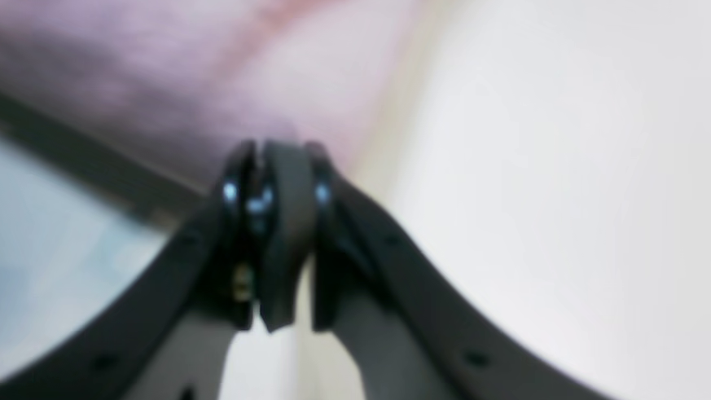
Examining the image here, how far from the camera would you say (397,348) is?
6.9cm

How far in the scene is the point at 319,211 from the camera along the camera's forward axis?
91 mm

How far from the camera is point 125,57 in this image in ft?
0.489

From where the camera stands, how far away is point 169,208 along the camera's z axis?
6.32 inches

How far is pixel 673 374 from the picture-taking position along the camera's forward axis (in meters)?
0.173

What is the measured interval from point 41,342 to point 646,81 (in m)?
0.243

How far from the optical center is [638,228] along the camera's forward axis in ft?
0.565

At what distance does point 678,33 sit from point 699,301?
0.095m

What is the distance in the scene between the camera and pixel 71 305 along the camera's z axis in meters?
0.156

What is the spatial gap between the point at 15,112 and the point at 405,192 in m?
0.151

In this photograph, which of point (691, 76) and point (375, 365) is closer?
point (375, 365)

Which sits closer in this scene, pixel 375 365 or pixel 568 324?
pixel 375 365

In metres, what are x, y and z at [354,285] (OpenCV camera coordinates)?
(0.000, 0.016, 0.085)

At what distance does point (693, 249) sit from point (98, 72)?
21.9cm

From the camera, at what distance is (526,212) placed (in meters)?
0.169

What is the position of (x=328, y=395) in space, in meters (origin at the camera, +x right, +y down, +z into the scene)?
(-0.010, 0.072, 0.164)

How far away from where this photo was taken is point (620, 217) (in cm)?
17.2

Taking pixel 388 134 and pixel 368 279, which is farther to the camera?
pixel 388 134

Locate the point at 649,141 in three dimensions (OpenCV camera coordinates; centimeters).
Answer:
(10.2, -2.1, 17.3)

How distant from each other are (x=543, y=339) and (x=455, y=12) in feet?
0.396

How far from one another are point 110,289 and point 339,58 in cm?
12.1
